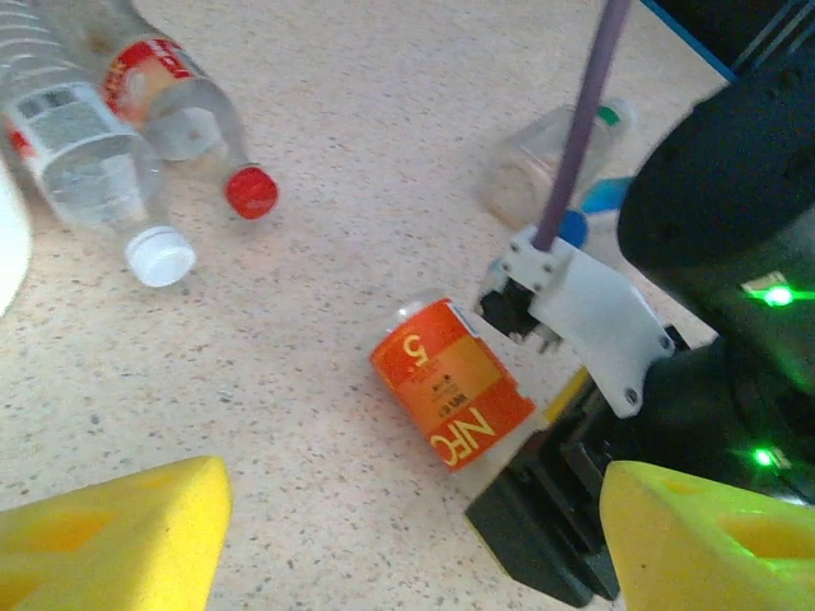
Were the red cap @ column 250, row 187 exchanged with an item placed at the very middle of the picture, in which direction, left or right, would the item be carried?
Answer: left
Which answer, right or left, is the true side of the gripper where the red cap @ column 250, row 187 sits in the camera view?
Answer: left
